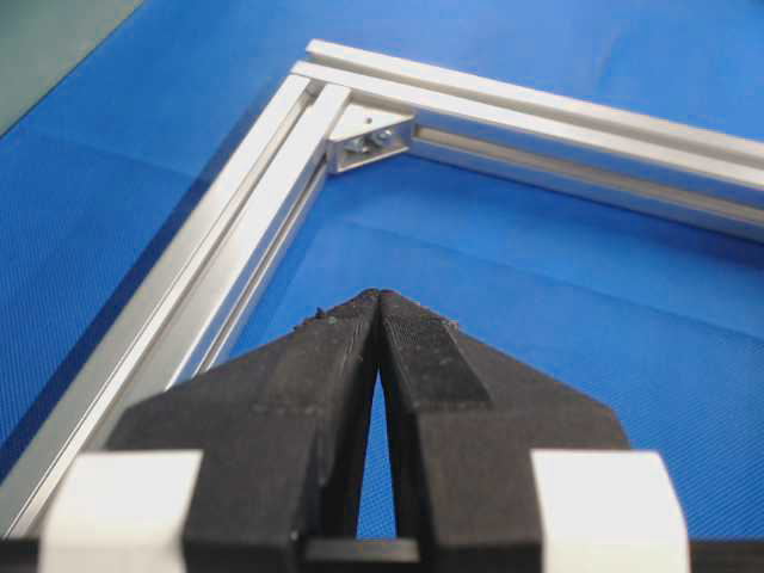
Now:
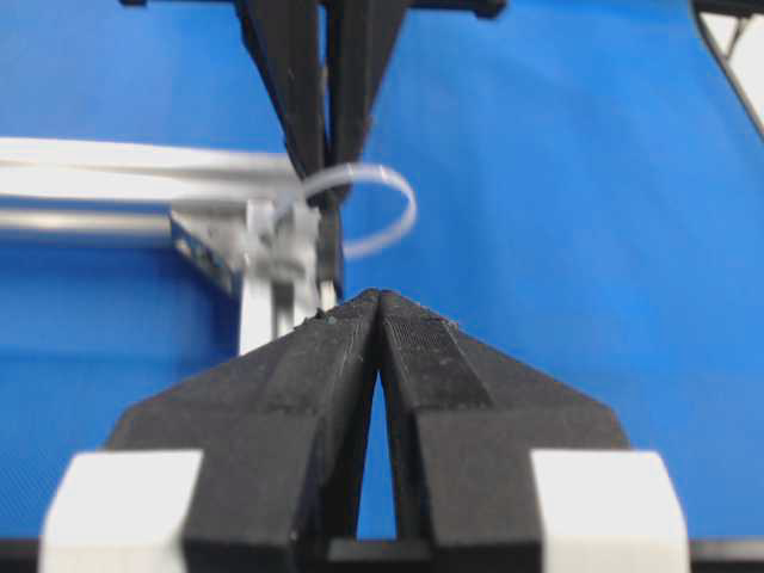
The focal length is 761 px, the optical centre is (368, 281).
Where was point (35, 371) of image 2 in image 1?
[689, 335]
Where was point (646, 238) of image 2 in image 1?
out of view
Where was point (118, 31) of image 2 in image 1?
[705, 35]
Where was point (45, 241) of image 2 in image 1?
[677, 219]
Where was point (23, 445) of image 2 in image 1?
[692, 400]
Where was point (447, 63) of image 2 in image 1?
out of view
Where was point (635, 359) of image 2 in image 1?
out of view
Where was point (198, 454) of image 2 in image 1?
on the gripper
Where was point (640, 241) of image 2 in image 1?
out of view
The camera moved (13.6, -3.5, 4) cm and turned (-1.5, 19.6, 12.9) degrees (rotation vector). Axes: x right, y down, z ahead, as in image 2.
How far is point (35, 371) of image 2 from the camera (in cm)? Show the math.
Match in image 1: (689, 335)
Lens distortion: small
Corrected for the turn = (689, 335) rotated by (1.5, -19.6, -12.9) degrees = (415, 272)
Shift in x = 415 - 35 = 380 px
Pixels from centre = 415 - 368 = 47 px
Depth = (focal length * move right - pixels from centre * move ahead) / shift = (761 * 13.6 - 47 * 4) / 380 = (10349.6 - 188) / 380 = 10161.6 / 380 = 26.7 cm
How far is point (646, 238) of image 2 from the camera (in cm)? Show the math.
Match in image 1: out of view, so can't triangulate
Estimated depth ≈ 36.2 cm
